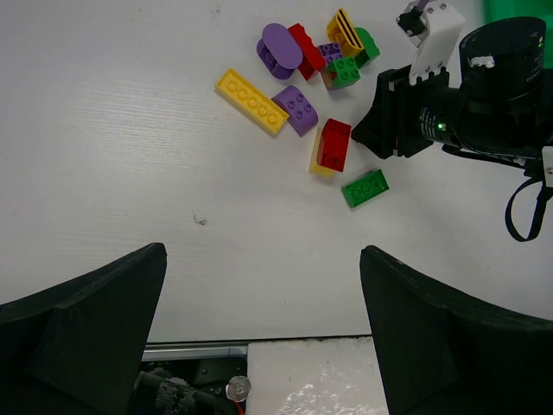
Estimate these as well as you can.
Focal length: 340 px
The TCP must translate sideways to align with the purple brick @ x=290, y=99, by 0.026 meters right.
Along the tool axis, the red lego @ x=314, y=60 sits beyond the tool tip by 0.337 meters.
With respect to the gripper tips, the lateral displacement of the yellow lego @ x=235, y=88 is 0.043 meters left.
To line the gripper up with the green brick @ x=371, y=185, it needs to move 0.137 meters right.
